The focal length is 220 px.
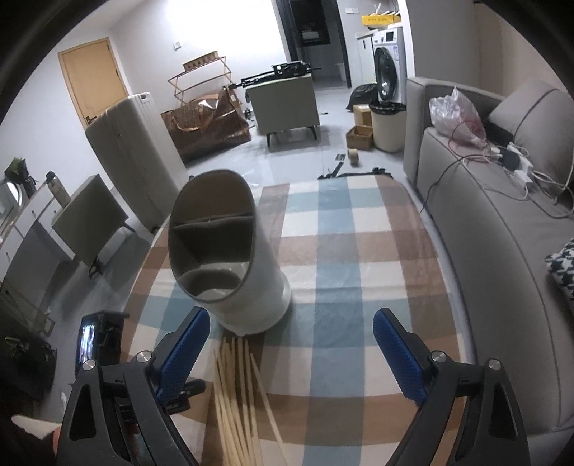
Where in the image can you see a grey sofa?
(484,233)

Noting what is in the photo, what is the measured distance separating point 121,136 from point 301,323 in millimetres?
1022

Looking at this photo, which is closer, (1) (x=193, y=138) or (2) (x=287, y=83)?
(2) (x=287, y=83)

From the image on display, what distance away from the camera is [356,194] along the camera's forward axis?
42.3 cm

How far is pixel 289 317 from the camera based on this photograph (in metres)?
0.286

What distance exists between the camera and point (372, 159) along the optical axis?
44.37 inches

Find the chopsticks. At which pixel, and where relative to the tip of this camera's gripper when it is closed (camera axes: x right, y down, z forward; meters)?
[237,387], offset (-0.071, 0.138, 0.103)

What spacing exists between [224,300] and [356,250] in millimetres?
218

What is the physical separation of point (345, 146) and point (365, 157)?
220 millimetres

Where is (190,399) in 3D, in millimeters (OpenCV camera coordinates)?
(-139, 204, 225)

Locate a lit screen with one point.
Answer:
(88, 342)

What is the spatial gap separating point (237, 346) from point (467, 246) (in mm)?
597

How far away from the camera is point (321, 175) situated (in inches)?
40.49

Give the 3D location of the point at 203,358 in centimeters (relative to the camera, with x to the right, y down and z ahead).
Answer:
(-12.4, 15.3, 26.5)

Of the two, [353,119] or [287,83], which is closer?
[287,83]

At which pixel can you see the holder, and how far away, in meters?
(251, 272), 0.198 meters

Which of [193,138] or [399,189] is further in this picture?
[193,138]

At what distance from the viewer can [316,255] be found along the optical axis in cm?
34.5

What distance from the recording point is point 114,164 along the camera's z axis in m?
0.717

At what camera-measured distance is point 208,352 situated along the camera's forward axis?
27.0 cm

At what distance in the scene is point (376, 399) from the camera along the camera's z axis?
195mm
